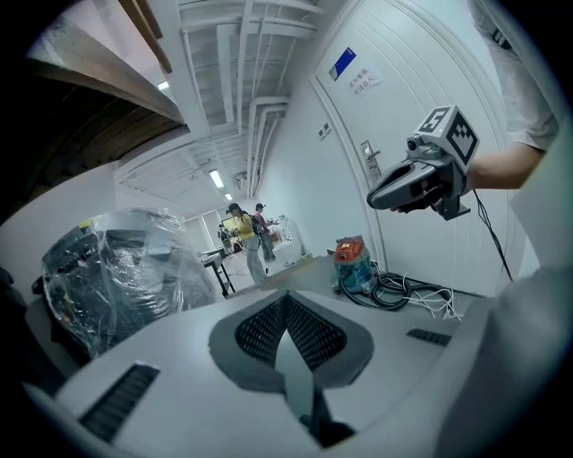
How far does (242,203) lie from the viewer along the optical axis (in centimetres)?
480.5

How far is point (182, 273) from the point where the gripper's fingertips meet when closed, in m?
0.545

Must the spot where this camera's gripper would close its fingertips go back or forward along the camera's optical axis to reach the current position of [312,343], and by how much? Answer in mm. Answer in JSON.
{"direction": "back", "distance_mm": 35}

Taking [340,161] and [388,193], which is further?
[340,161]

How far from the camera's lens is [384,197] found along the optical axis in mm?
161

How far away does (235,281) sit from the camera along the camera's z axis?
305.2cm

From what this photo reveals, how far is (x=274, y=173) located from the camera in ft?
10.045

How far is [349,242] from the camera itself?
1.069m

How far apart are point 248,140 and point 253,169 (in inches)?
52.69

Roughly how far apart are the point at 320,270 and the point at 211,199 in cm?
459.7

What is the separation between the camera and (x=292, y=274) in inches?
74.81

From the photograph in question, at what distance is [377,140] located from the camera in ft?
2.454

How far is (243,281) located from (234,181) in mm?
3217

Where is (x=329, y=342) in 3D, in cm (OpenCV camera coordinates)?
(2.5, 7.0, 6.4)

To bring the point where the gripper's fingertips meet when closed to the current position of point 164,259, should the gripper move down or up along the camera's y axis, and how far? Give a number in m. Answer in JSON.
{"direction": "down", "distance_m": 0.064}

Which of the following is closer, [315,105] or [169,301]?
[169,301]

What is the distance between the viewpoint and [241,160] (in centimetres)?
340.3

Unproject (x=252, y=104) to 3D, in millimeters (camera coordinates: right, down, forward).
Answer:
(-425, -1504, 1305)

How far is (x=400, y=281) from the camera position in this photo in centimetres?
80.9

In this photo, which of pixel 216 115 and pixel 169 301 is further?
pixel 216 115

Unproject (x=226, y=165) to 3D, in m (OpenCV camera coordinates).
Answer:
(-1.692, -1.654, 3.366)

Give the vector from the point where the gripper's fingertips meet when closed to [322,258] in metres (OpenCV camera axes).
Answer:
(0.554, 0.464, 1.962)

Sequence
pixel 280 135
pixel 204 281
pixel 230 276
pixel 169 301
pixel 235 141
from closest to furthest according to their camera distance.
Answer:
pixel 169 301 → pixel 204 281 → pixel 280 135 → pixel 235 141 → pixel 230 276

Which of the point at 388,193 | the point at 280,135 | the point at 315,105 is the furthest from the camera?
the point at 280,135

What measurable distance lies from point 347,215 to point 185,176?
333.1 cm

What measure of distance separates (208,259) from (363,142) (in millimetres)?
2423

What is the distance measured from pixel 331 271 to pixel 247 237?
1.551m
